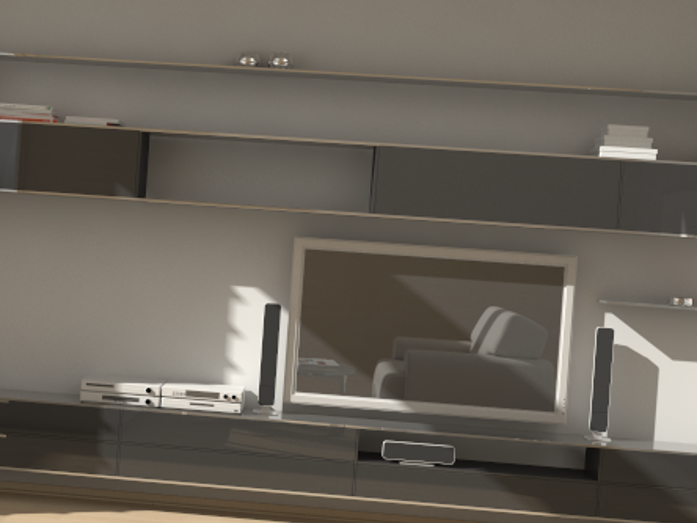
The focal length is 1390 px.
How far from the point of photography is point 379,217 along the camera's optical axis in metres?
6.10

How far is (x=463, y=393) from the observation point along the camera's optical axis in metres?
6.17

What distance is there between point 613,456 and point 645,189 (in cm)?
112

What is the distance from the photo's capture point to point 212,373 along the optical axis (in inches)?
245

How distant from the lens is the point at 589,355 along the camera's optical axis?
6271 millimetres

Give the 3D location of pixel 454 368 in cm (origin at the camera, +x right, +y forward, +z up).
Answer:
(45, 616, -46)

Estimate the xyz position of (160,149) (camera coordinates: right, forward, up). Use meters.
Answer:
(-0.84, 6.20, 0.50)

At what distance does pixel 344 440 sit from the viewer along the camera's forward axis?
595 centimetres

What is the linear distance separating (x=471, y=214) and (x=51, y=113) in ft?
6.07

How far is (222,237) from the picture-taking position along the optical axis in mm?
6215

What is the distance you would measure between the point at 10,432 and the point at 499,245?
229 cm

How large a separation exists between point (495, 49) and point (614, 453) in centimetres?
181

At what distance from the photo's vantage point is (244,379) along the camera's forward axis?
20.4ft

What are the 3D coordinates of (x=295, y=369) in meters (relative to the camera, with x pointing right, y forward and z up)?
(-0.23, 6.15, -0.48)

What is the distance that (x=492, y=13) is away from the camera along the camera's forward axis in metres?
6.23

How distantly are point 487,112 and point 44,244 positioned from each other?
2.06 m

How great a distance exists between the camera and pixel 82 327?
6206 millimetres

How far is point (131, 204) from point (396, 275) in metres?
1.22
